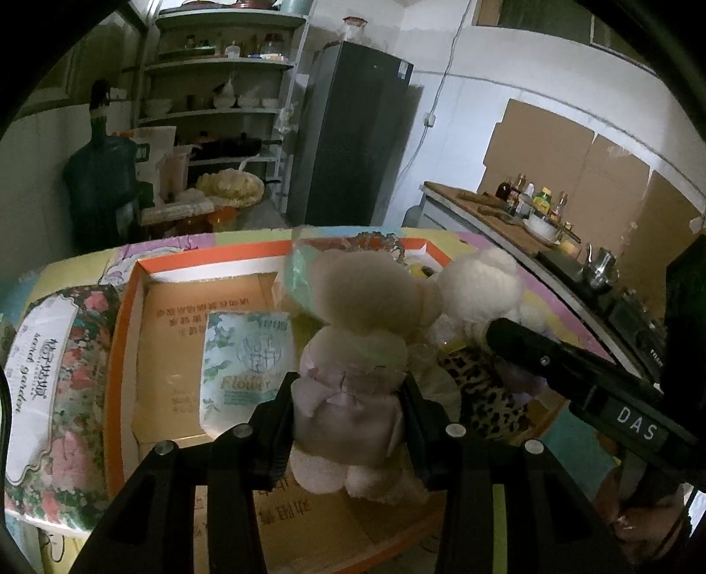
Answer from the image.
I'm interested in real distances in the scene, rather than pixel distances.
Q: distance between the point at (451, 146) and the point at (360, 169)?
0.67 m
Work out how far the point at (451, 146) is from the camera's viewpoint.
1.46 m
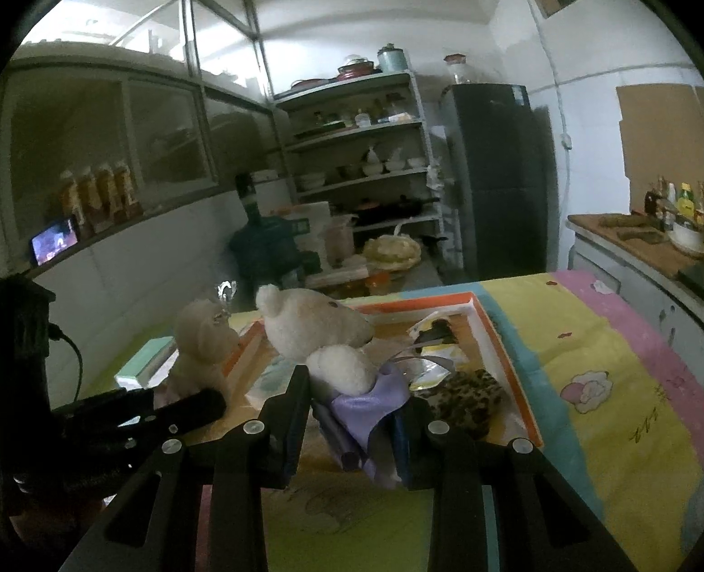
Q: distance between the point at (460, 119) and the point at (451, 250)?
1.10 m
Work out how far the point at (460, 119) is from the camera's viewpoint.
1.41 m
